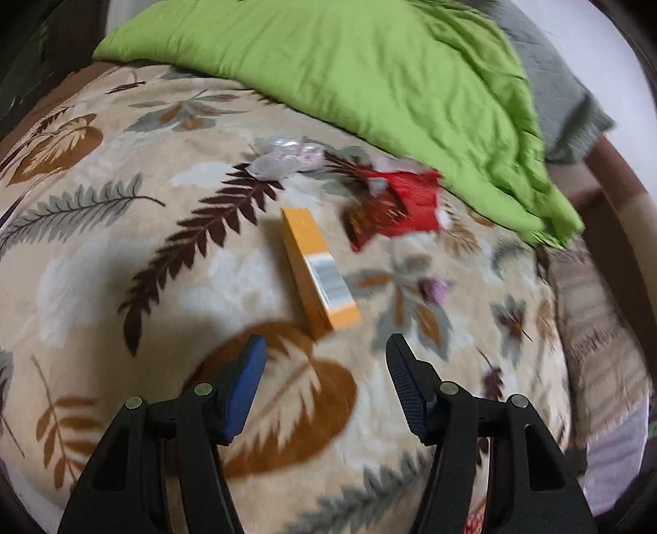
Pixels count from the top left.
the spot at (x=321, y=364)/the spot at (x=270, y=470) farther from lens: spot at (x=321, y=364)
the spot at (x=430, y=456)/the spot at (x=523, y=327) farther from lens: spot at (x=523, y=327)
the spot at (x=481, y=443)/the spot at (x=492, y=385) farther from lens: spot at (x=492, y=385)
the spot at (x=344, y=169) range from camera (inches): 12.7
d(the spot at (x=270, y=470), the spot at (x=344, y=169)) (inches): 13.4
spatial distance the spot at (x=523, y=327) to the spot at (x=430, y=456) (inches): 12.5
